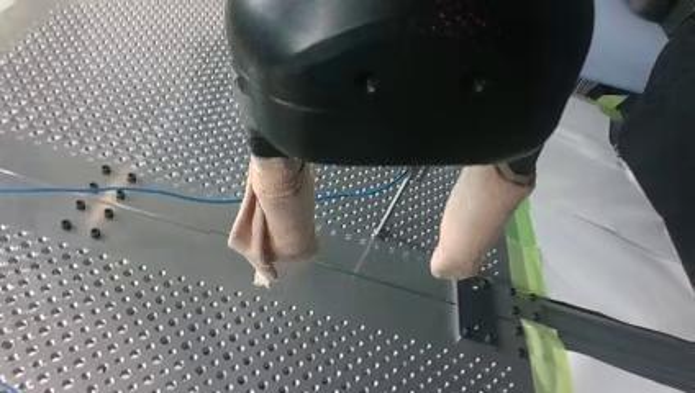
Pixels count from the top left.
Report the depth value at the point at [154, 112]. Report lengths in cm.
Roughly 67.4 cm from the viewpoint.
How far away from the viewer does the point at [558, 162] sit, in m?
About 0.936 m from the camera.
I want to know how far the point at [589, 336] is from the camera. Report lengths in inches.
Roughly 25.8 in.
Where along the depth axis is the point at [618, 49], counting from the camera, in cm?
It's 125.0 cm away.
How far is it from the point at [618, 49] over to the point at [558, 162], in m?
Estimated: 0.526 m.
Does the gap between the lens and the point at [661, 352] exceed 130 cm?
no
